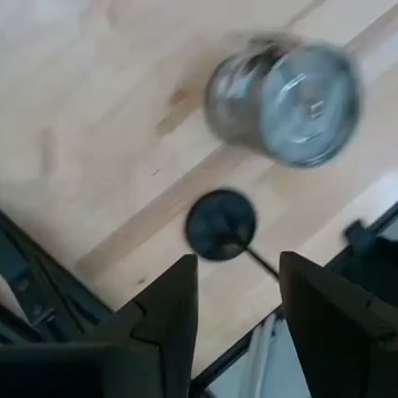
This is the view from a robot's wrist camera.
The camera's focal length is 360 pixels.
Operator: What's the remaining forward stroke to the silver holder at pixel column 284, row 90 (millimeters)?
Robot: 119
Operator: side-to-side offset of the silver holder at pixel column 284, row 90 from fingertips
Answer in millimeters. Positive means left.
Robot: -36
